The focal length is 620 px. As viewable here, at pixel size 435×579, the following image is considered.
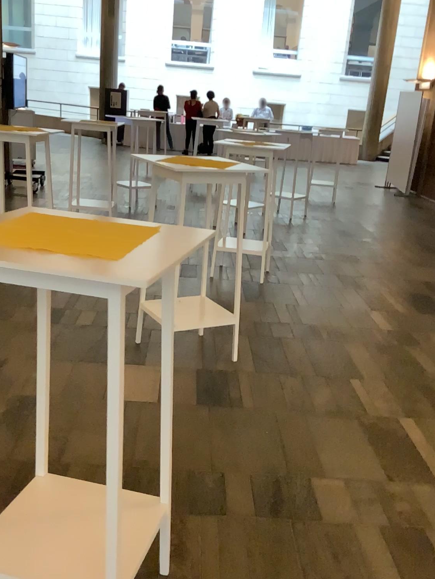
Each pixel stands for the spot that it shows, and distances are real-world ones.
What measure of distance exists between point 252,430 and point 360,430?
56 cm

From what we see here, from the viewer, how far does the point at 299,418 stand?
321 cm

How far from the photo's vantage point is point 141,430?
2.88 m

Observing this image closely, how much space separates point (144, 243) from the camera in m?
1.54

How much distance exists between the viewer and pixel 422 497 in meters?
2.62

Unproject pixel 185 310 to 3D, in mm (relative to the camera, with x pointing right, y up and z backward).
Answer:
(-200, -130, -3869)

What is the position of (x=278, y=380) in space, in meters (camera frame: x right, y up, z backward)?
(0.36, -0.53, -3.63)

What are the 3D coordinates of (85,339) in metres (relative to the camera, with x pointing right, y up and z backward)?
(-0.86, -0.33, -4.06)

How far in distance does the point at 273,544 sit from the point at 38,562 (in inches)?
36.6

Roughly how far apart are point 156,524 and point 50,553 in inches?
13.1

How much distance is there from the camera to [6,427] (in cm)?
287

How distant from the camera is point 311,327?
14.7 feet

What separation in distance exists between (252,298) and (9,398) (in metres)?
2.30

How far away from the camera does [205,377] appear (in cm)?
355

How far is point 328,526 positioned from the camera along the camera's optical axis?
239 centimetres

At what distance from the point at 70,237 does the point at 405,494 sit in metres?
1.88

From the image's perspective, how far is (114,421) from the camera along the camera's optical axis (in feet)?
5.02
